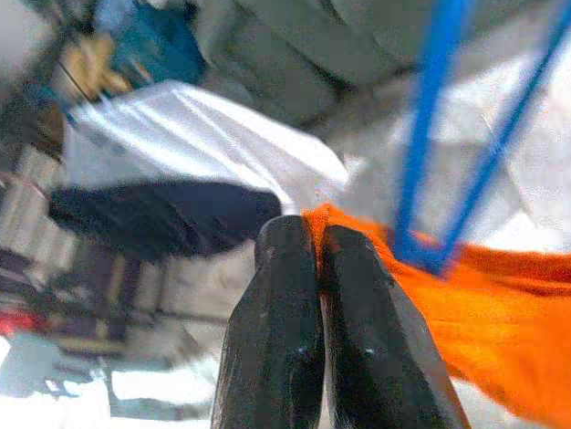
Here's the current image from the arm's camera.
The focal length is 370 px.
Prompt: How far off is the point at (146, 145) from whoever took this picture in millimetres? Answer in a sentence.
Response: The z-distance from the camera to the point at (146, 145) is 723 millimeters.

Prompt: How far off is the point at (63, 202) from whoever took this picture in millimetres? Answer in a sentence.
Response: The z-distance from the camera to the point at (63, 202) is 626 millimeters.

Prompt: How far off is the point at (372, 245) from whoever took this picture in millimetres? Answer in a sentence.
Response: The z-distance from the camera to the point at (372, 245) is 82 millimeters.

